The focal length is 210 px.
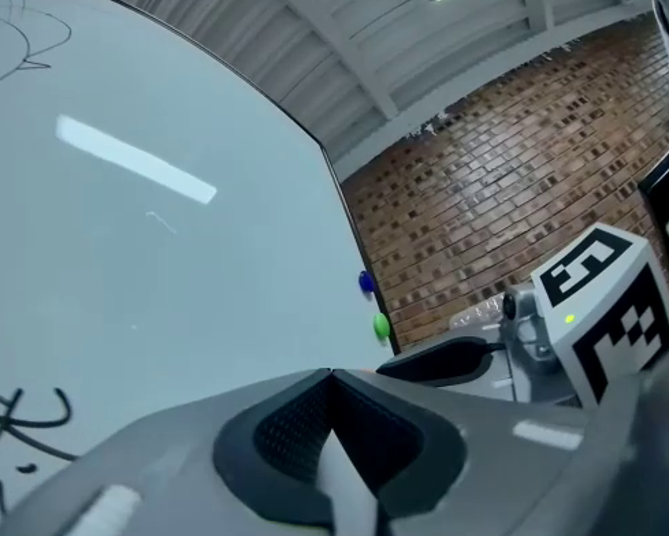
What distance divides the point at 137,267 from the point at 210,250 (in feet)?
0.131

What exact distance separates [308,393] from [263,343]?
0.038 meters

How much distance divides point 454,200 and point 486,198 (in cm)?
15.9

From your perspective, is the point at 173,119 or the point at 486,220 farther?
the point at 486,220

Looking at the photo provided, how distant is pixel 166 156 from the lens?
99 mm

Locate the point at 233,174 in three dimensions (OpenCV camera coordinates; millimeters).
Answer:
(-81, -76, 148)

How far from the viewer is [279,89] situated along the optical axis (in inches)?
43.79

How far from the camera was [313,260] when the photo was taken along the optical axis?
0.187 meters

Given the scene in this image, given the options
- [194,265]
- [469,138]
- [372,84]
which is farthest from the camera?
[372,84]

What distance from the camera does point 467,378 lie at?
0.360 ft

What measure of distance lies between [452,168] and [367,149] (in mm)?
658

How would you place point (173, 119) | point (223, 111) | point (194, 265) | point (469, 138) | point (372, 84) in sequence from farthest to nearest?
1. point (372, 84)
2. point (469, 138)
3. point (223, 111)
4. point (173, 119)
5. point (194, 265)

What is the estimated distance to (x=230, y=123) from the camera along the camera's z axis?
0.178 meters

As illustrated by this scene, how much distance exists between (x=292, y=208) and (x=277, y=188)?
0.085ft

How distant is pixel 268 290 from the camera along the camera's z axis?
12.6cm

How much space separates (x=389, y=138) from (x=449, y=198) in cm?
66.9

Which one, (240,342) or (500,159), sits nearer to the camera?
(240,342)

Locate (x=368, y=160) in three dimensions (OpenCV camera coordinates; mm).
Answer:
(248, -764, 1369)

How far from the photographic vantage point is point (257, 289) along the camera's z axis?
119 mm

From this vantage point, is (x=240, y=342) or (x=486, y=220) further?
(x=486, y=220)

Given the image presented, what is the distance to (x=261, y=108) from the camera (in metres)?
0.271

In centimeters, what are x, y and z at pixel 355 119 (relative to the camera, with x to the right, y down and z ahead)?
(17.2, -118.2, 143.8)

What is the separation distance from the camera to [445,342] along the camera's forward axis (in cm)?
14.9
